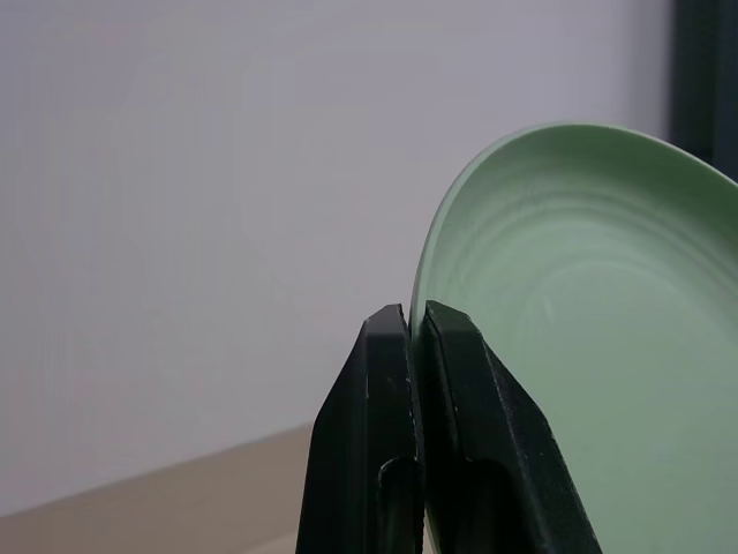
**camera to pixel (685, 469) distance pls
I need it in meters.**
0.127

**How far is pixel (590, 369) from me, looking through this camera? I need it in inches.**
5.2

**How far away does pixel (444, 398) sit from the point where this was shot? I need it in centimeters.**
6.9

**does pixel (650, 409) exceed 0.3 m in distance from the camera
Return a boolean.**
False

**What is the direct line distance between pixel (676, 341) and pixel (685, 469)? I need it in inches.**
1.7

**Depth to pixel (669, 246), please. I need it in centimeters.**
16.8

